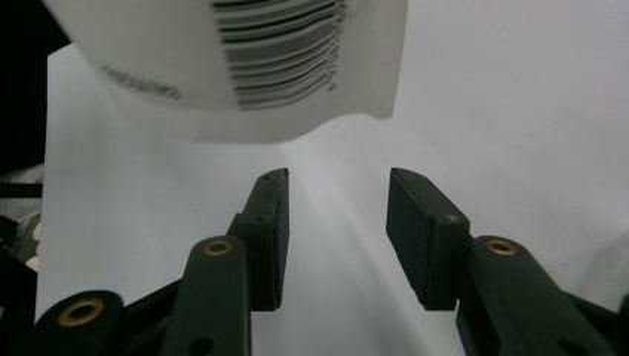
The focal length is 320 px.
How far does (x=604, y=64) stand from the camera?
179mm

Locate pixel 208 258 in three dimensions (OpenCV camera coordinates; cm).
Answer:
(-2.1, 1.6, 6.5)

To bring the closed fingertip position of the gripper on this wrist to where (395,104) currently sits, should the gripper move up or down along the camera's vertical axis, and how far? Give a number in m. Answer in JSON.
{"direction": "up", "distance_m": 0.051}

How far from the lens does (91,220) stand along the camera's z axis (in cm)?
19.8

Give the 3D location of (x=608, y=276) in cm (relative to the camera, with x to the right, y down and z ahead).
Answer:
(11.3, 3.8, 12.3)

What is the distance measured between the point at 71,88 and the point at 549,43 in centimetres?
38.1

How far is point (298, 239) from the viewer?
16.1 cm

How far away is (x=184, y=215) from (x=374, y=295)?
0.375 ft

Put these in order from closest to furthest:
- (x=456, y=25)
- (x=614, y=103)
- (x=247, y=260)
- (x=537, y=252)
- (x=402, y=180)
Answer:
(x=247, y=260) < (x=402, y=180) < (x=537, y=252) < (x=614, y=103) < (x=456, y=25)

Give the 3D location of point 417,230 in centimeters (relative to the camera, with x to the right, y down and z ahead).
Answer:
(2.6, 1.3, 8.1)

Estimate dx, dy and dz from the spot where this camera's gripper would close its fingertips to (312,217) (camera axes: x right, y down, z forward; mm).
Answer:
(-10, 14, 54)

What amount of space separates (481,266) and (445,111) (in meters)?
0.140

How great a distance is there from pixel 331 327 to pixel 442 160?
3.88 inches

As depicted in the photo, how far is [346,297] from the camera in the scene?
0.140 m

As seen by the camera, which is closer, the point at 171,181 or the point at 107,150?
the point at 171,181

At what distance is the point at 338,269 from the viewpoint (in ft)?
0.485

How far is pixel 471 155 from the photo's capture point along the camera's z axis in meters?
0.166

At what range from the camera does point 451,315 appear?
12.7 centimetres

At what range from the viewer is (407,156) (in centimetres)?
17.4

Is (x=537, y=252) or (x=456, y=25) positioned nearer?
(x=537, y=252)

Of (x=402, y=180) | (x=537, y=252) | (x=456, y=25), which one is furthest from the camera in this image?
(x=456, y=25)

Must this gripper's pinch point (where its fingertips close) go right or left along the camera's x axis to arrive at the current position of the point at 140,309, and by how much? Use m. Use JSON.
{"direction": "left", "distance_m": 0.042}

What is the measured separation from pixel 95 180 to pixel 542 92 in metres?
0.283

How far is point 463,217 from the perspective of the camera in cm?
7.3

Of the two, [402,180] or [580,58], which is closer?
[402,180]

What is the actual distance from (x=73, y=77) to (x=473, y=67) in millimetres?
347

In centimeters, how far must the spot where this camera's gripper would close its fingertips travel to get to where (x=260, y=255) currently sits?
4.6
